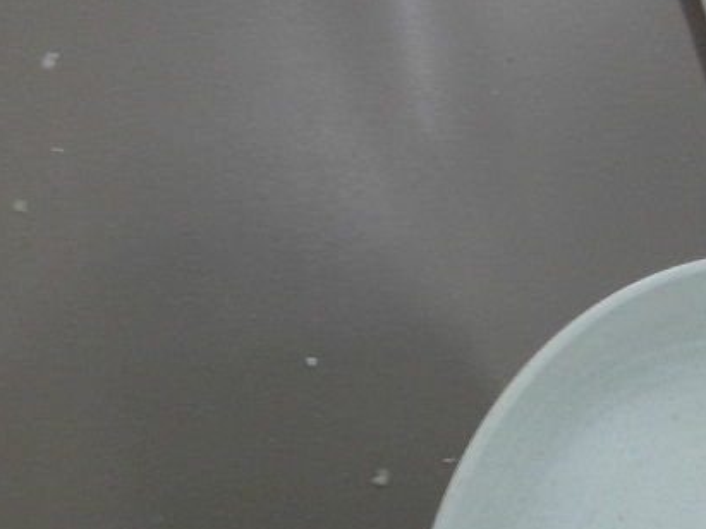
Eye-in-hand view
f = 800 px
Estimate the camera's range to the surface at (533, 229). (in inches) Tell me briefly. The surface at (533, 229) sits 13.7 in from the camera.
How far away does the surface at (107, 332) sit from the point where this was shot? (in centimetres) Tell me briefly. The distance from the camera to the surface at (107, 332) is 26.4 cm.
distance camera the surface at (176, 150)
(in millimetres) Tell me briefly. The surface at (176, 150) is at a depth of 300 mm.
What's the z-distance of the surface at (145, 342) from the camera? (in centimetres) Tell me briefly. The surface at (145, 342) appears at a camera distance of 26.8 cm.
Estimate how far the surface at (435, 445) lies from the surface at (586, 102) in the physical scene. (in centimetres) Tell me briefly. The straight-line distance between the surface at (586, 102) and the surface at (435, 445) is 19.5 cm.
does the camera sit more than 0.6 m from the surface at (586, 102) nope
